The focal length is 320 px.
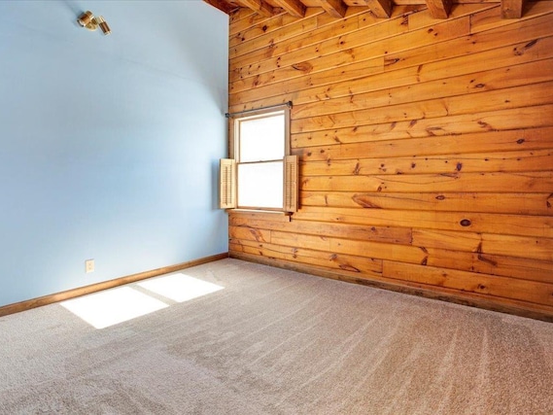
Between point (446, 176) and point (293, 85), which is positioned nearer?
point (446, 176)

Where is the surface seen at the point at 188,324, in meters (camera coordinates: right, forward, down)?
(-0.67, 2.40, 0.89)

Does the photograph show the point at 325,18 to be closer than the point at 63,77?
No

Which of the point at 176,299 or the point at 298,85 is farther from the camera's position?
the point at 298,85

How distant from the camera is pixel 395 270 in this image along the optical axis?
312 centimetres

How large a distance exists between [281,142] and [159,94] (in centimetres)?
154

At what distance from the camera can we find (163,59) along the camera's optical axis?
367 cm

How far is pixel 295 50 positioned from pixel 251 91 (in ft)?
2.63

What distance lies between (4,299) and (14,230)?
22.1 inches

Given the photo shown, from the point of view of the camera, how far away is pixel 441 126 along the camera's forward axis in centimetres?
281

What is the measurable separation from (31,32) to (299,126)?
2.64 m

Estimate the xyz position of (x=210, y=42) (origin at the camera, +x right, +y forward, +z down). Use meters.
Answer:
(-0.88, 4.21, -2.20)

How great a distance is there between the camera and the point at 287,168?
3768 millimetres

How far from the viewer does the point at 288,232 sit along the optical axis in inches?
155

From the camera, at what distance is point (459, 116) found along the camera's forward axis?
8.96 feet

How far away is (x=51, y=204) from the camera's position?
2799 millimetres

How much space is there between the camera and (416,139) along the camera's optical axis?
295cm

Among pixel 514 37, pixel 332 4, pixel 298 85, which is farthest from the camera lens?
pixel 298 85

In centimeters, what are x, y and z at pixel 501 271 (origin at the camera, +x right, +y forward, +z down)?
(184, 260, 53)

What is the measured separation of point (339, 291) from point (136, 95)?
298 centimetres

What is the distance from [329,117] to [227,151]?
1.63 metres

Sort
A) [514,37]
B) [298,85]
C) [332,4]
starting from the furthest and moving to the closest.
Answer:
[298,85]
[332,4]
[514,37]

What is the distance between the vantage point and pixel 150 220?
11.8 feet
